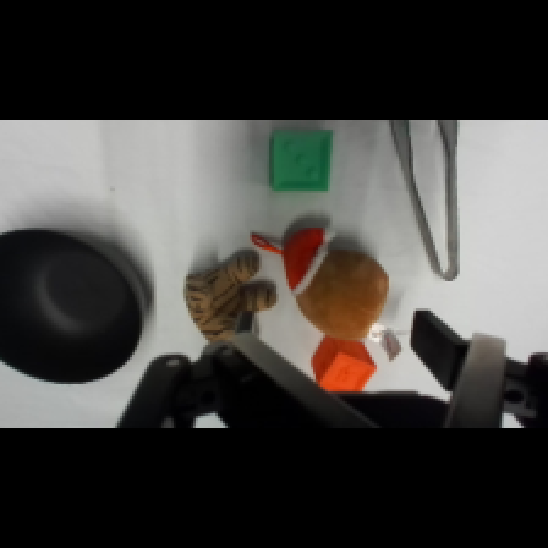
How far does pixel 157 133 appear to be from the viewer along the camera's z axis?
308mm

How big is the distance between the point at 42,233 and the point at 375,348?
16.18 inches

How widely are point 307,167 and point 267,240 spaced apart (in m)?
0.098

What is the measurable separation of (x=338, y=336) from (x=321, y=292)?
0.059 metres

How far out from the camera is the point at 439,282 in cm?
38.5

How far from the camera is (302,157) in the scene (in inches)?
11.29

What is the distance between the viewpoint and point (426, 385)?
17.34 inches

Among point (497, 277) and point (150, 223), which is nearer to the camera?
point (150, 223)

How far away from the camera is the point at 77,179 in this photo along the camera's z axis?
1.043ft

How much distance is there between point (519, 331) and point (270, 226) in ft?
1.259

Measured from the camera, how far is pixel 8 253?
0.988ft

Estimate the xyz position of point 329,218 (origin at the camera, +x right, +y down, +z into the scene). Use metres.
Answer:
(0.063, -0.069, 0.348)

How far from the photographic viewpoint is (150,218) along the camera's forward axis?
13.23 inches

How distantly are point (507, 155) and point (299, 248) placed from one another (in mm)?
262

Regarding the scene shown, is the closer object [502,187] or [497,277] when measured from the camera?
[502,187]

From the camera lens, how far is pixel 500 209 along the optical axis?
1.170 ft

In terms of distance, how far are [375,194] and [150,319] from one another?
1.035 ft

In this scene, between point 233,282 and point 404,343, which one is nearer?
point 233,282

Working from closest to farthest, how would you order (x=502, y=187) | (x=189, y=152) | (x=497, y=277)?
1. (x=189, y=152)
2. (x=502, y=187)
3. (x=497, y=277)

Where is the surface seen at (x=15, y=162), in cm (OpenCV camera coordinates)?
(-27.0, -12.0, 30.9)

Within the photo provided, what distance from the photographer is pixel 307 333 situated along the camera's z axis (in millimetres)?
399

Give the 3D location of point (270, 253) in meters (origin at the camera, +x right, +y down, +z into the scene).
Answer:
(-0.006, -0.030, 0.358)

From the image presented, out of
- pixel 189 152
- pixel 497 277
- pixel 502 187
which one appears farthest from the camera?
pixel 497 277
